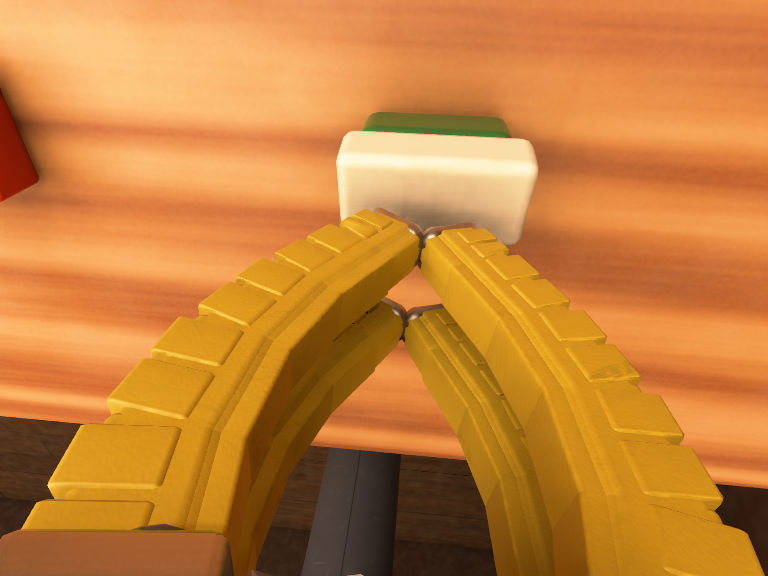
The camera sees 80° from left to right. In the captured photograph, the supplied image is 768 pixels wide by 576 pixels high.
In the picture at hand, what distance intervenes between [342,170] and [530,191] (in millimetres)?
58

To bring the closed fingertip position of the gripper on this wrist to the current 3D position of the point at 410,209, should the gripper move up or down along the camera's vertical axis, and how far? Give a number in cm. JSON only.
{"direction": "up", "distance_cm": 2.3}

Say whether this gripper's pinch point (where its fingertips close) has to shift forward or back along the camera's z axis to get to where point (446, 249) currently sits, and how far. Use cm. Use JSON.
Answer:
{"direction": "back", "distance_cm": 2.3}

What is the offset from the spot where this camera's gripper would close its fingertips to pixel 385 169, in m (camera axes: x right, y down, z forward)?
(-0.009, -0.034, -0.009)

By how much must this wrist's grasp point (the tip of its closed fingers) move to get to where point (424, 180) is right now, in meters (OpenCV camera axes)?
(0.003, -0.031, -0.007)

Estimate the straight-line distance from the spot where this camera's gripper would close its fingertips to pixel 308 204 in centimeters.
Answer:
8.3

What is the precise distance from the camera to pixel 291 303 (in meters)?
0.094

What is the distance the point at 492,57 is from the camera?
16.6 cm

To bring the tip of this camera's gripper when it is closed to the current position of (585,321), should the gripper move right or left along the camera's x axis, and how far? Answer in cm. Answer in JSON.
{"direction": "right", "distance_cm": 3.6}

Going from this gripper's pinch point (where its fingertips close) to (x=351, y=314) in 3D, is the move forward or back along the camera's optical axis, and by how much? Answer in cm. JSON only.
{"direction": "back", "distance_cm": 3.7}

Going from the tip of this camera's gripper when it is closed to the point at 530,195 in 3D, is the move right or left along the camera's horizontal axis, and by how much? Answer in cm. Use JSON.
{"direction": "right", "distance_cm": 3.6}

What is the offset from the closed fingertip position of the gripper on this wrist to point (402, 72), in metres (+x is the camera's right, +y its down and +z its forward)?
(-0.002, -0.080, 0.026)

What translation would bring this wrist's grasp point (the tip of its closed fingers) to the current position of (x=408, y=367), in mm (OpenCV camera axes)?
(5, 47, 114)

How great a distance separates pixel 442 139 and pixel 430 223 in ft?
0.087

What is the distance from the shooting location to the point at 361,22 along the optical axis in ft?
0.538

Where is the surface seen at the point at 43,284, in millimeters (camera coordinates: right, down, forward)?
(-187, -2, 250)

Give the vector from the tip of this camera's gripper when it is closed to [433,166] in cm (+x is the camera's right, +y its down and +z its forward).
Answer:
(0.6, -3.4, -1.0)

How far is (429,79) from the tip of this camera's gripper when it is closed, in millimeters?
82

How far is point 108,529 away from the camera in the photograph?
5.4cm

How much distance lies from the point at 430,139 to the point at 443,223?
0.027m
